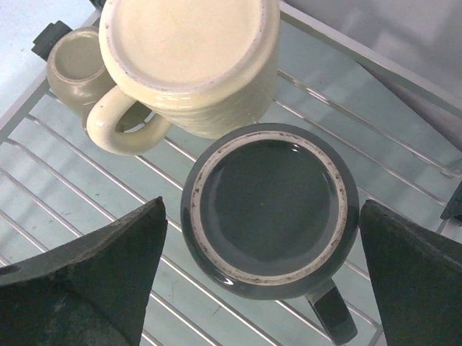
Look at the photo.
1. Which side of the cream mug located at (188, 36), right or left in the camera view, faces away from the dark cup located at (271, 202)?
Left
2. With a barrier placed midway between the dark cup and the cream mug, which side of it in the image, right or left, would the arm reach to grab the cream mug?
Left
